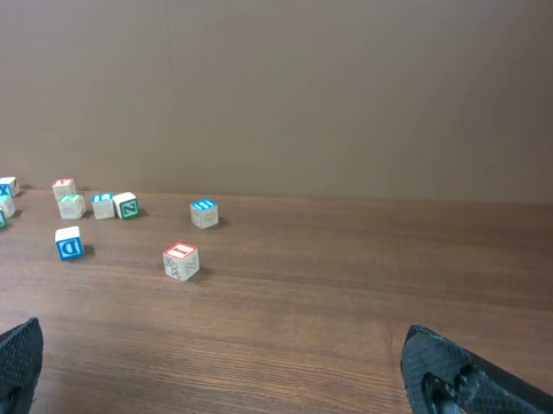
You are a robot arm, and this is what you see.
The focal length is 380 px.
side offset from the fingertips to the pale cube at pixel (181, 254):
4.8 cm left
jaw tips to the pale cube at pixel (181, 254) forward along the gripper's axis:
28.6 cm
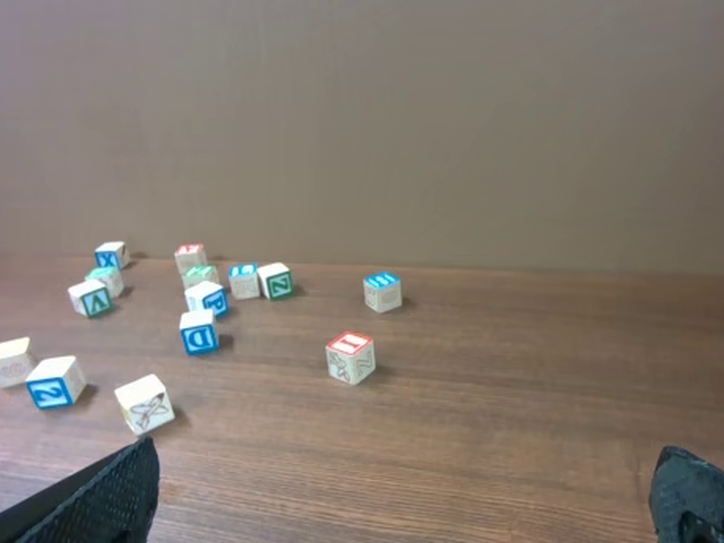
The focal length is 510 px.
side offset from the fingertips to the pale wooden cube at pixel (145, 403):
19.3 cm left
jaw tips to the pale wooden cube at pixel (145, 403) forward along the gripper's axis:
23.2 cm
